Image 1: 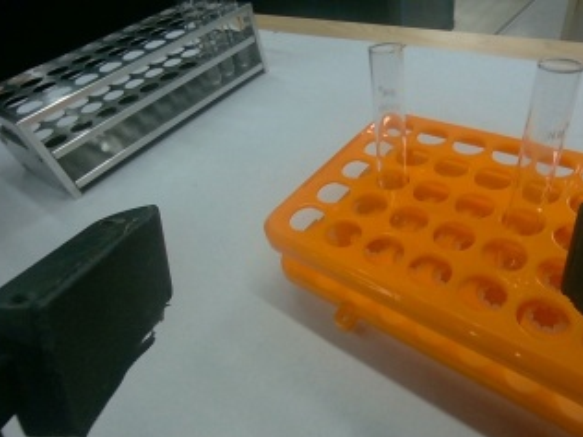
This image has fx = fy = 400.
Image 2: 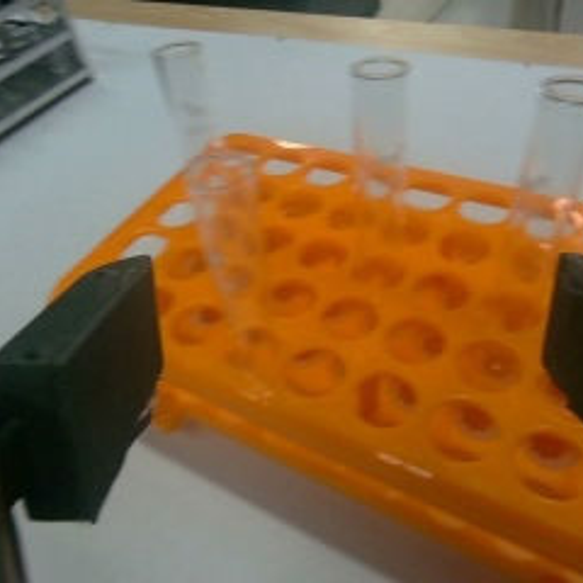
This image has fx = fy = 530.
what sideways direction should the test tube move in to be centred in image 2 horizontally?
right
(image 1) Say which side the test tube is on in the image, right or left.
right
